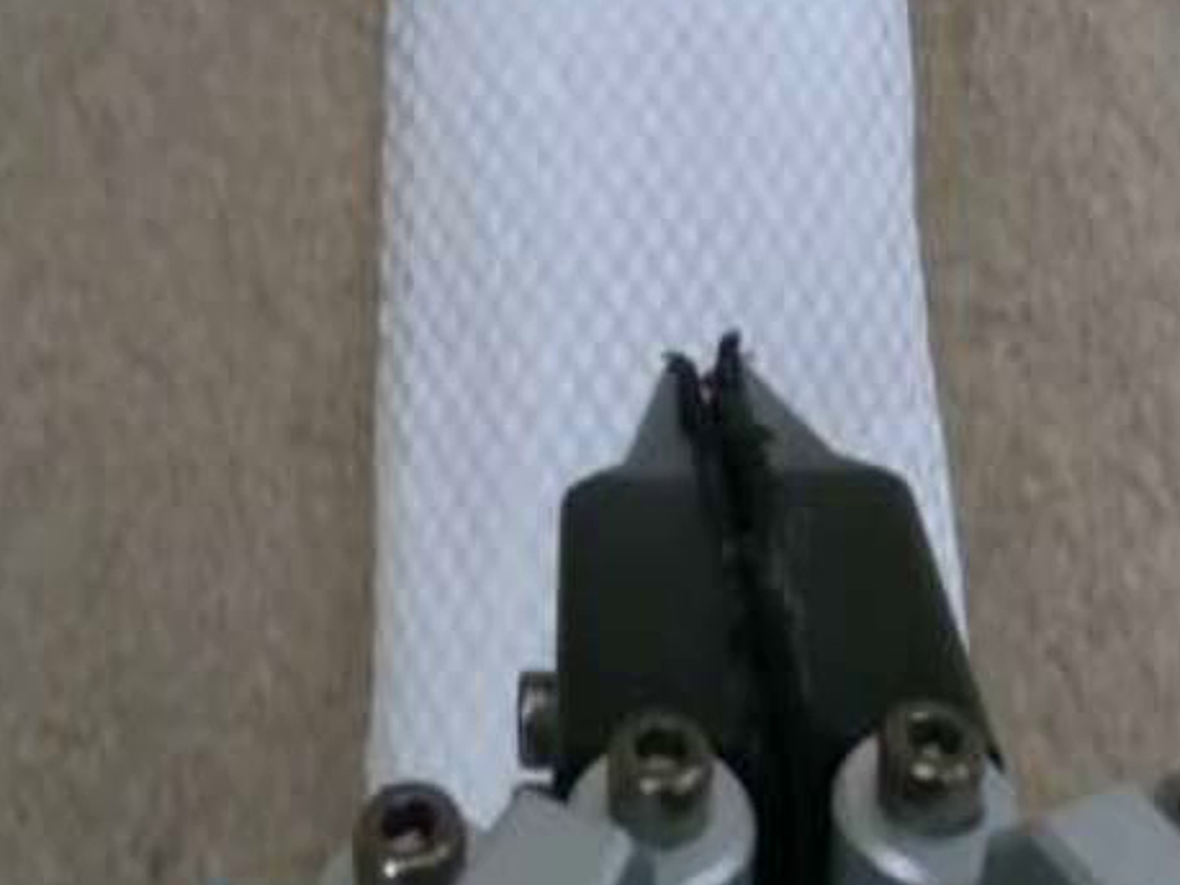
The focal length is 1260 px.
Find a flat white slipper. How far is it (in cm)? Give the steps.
Position in the image: (638, 163)
Endpoints: (381, 177), (913, 187)
Apparent size = sqrt((913 - 381)^2 + (187 - 177)^2) = 532 px
Physical size: about 9.2 cm
Distance = focal length * physical size / apparent size = 1260 * 9.2 / 532 = 21.8 cm
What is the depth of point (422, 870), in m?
0.089
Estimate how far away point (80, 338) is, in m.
0.198
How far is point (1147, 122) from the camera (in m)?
0.242
